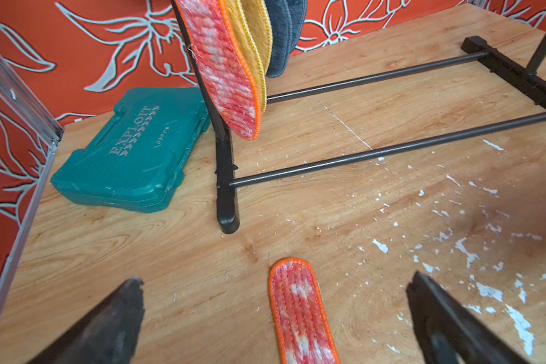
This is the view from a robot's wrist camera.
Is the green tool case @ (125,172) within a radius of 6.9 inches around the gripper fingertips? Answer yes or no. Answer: No
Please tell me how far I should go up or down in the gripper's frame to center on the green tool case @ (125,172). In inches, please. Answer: The gripper's vertical error to the green tool case @ (125,172), expressed in its own frame, is 4.7 inches down.
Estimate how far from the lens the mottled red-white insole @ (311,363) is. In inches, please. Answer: Roughly 9.8 inches.
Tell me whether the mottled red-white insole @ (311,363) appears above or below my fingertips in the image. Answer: The mottled red-white insole @ (311,363) appears below the fingertips in the image.
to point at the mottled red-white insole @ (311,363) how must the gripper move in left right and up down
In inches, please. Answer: Slide 1.7 inches to the right and 8.0 inches down.
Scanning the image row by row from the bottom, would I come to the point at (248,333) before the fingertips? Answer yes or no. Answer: Yes.
